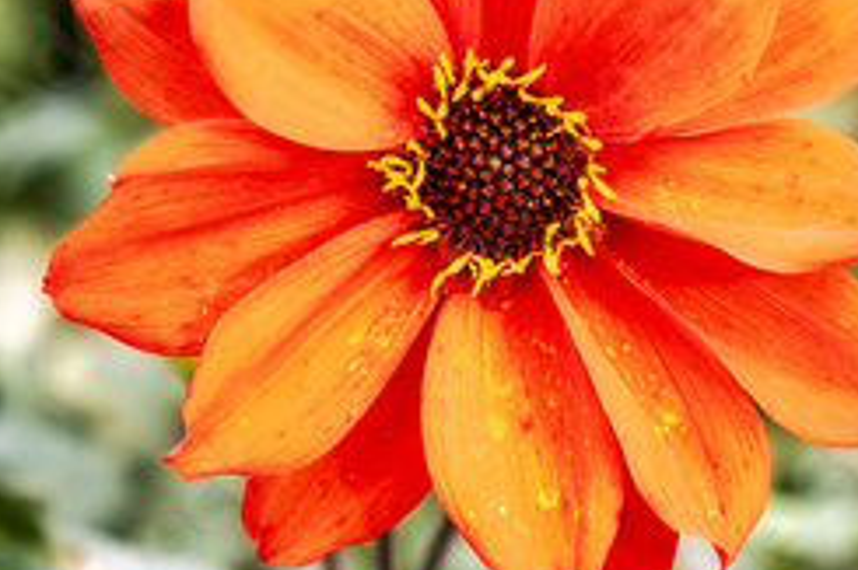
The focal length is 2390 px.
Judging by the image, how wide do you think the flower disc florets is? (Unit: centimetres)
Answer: I'd say 2.4 cm.
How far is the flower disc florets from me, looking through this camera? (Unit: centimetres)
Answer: Somewhere near 23.4 cm.
